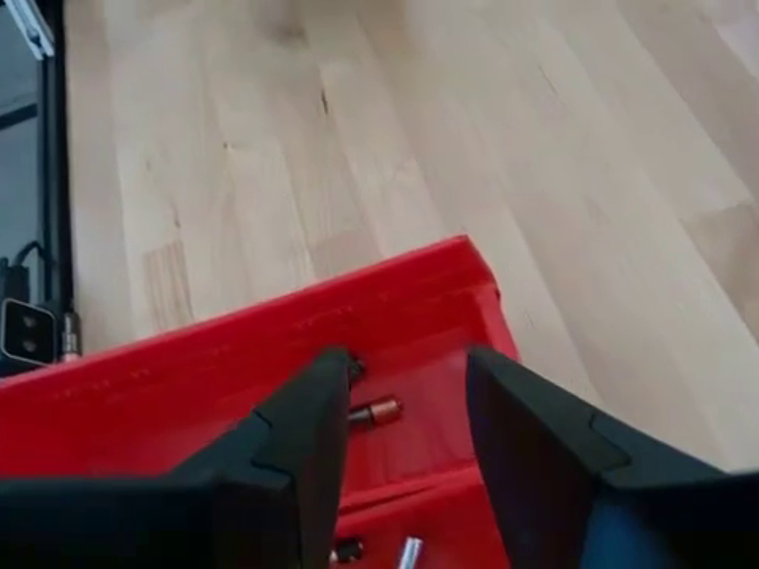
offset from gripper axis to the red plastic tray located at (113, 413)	16.2 cm to the left, 12.8 cm down.
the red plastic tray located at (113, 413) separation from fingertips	26.5 cm.
